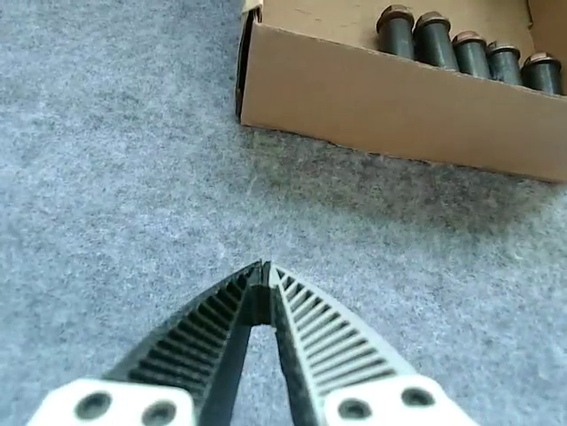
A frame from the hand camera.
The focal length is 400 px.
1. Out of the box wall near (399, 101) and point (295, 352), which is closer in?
point (295, 352)
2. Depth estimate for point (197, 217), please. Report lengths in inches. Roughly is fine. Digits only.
7
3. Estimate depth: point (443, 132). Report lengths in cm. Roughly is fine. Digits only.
18
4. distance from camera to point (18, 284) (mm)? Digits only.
149
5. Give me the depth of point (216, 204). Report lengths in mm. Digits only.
175
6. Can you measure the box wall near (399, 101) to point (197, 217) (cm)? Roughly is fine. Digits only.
10
